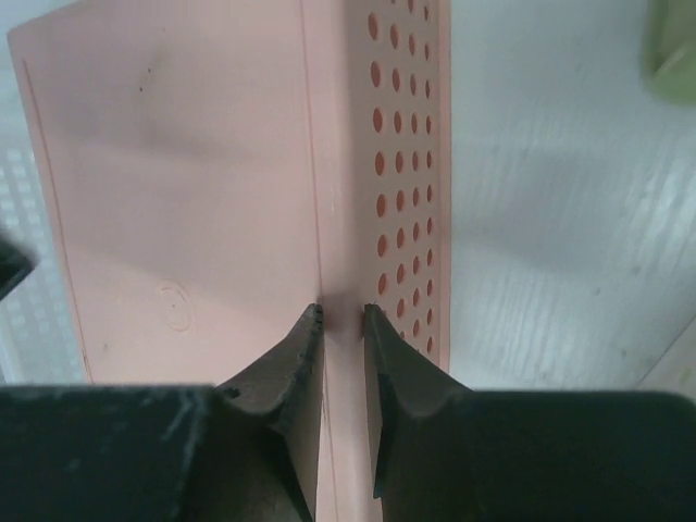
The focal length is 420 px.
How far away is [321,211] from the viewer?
5.47 inches

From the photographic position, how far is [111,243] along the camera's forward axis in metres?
0.200

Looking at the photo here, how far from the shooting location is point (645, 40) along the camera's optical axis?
15.2 cm

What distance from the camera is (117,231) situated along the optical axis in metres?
0.196

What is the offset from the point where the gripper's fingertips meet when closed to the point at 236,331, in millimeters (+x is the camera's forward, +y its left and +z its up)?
(24, 45, -10)

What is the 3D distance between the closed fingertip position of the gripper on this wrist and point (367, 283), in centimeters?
1.4

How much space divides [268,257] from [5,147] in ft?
1.309

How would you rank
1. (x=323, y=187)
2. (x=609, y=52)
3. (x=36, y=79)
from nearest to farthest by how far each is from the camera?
(x=323, y=187) < (x=609, y=52) < (x=36, y=79)

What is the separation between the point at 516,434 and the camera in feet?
0.105

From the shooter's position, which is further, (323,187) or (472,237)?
(472,237)

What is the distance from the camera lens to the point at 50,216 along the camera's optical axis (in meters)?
0.221

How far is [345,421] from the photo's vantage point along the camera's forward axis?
0.500 feet

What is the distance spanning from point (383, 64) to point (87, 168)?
146 mm

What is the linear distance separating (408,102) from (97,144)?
139 mm

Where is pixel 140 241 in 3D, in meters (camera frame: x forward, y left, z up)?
(0.189, 0.094, 0.010)

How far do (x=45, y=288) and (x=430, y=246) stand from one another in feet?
1.383

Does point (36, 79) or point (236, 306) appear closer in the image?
point (236, 306)

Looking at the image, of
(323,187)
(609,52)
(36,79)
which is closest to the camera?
(323,187)

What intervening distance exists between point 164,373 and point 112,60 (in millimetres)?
141

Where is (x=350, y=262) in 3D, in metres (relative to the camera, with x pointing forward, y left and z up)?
(0.139, 0.000, 0.000)

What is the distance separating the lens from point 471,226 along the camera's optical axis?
0.652ft

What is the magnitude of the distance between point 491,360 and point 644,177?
0.103 metres

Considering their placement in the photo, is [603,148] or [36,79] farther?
[36,79]

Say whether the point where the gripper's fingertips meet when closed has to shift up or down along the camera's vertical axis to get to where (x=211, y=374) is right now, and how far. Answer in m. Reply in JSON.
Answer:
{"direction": "down", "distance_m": 0.031}

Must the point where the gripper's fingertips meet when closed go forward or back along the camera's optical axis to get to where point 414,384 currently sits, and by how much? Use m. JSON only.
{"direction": "back", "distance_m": 0.070}

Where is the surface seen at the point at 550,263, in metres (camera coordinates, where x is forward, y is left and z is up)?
(0.185, -0.088, 0.000)

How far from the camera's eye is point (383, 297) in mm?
156
